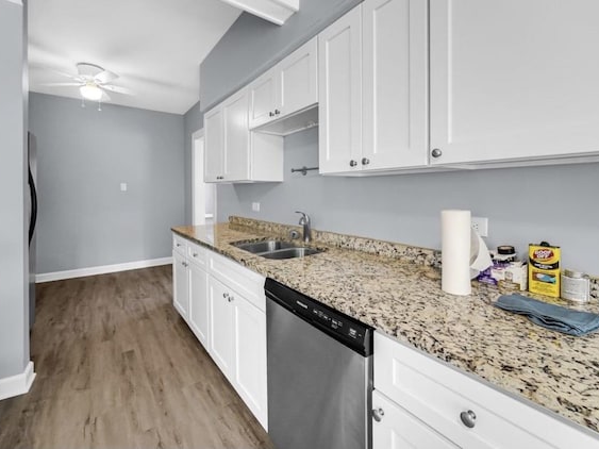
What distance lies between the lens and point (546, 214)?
3.38 ft

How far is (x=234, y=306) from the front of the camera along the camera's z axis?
170 centimetres

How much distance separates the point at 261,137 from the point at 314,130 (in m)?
0.49

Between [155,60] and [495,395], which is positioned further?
[155,60]

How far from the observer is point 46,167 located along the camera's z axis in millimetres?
4269

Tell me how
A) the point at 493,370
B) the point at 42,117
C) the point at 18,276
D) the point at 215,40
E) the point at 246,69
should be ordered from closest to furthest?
the point at 493,370 < the point at 18,276 < the point at 246,69 < the point at 215,40 < the point at 42,117

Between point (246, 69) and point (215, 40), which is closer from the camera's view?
point (246, 69)

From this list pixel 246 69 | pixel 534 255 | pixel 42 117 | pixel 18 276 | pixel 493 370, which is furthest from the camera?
pixel 42 117

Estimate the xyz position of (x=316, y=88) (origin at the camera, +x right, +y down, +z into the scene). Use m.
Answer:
(0.09, -0.73, 1.60)

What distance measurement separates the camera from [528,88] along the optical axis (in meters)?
0.82

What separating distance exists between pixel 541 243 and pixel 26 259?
9.11ft

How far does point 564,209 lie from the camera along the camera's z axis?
99cm

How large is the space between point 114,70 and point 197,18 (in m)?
1.61

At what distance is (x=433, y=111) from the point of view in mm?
1043

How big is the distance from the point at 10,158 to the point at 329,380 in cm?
223

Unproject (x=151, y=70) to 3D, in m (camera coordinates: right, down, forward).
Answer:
(-1.74, -1.82, 3.56)

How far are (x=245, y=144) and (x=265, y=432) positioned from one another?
76.9 inches

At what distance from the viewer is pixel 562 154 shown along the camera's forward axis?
776 millimetres

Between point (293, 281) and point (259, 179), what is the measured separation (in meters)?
1.42

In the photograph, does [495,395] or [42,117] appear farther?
[42,117]

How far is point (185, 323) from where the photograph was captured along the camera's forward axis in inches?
113

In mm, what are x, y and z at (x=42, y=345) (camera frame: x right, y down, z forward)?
(-2114, 992, 2508)

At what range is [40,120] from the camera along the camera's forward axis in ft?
13.8
